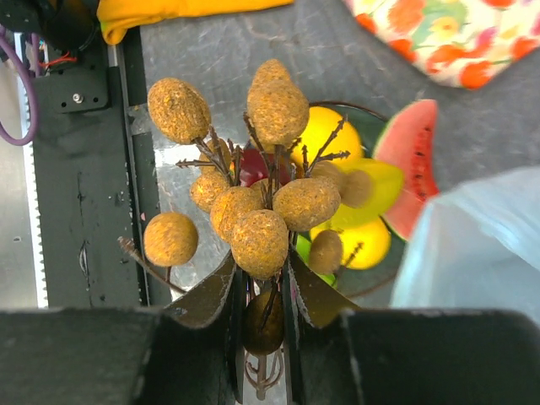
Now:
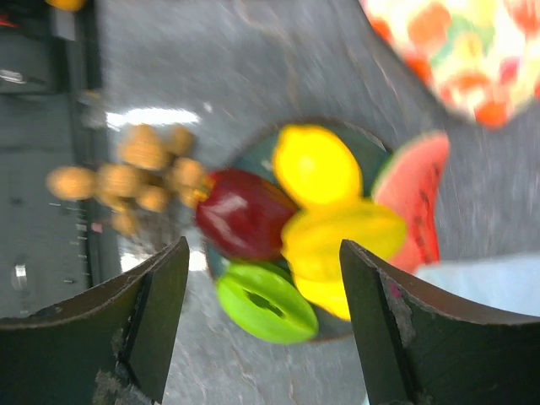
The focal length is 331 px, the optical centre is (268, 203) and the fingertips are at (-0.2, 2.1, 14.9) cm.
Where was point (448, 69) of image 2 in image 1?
[429, 47]
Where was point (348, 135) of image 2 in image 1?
[348, 113]
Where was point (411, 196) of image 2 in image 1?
[405, 151]
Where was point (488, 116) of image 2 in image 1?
[471, 80]
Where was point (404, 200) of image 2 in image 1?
[400, 155]
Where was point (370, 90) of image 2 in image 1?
[364, 75]
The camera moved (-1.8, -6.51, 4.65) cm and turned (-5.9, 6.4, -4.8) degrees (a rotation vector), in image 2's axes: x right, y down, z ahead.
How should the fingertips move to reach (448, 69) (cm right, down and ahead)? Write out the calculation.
Same point in image 1: (429, 47)
Lens distortion: small
Corrected for the turn = (429, 47) rotated by (5.9, -6.4, 4.8) degrees = (406, 25)
Shift in y = 25 - 69 = -44 px
Pixels from centre = 25 - 203 = -178 px
Depth = (focal length × move down - pixels from centre × move ahead) / shift = (331 × (-6.51) - (-178) × 4.65) / (-44) = (-2154.81 - (-827.7)) / (-44) = -1327.11 / (-44) = 30.2 cm
Right of the camera ≈ 16.6 cm
Down from the camera ≈ -12.4 cm
From the fingertips = (right, down, depth) - fingertips = (16.6, -12.4, 30.2) - (-0.2, 2.1, 14.9) = (16.8, -14.5, 15.3) cm
Is that point where the fingertips would close? no
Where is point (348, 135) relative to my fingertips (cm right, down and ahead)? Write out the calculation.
Same point in image 1: (348, 113)
Lens distortion: small
Corrected for the turn = (348, 113) rotated by (5.9, -6.4, 4.8) degrees = (320, 83)
Shift in y = 83 - 135 = -52 px
Pixels from centre = 83 - 203 = -120 px
Depth = (focal length × move down - pixels from centre × move ahead) / shift = (331 × (-6.51) - (-120) × 4.65) / (-52) = (-2154.81 - (-558)) / (-52) = -1596.81 / (-52) = 30.7 cm
Right of the camera = (x - centre x) × depth / focal length = (348 - 268) × 30.7 / 331 = 7.4 cm
Down from the camera = (y - centre y) × depth / focal length = (135 - 203) × 30.7 / 331 = -6.3 cm
From the fingertips = (right, down, depth) - fingertips = (7.4, -6.3, 30.7) - (-0.2, 2.1, 14.9) = (7.6, -8.4, 15.8) cm
Is that point where the fingertips would close? no
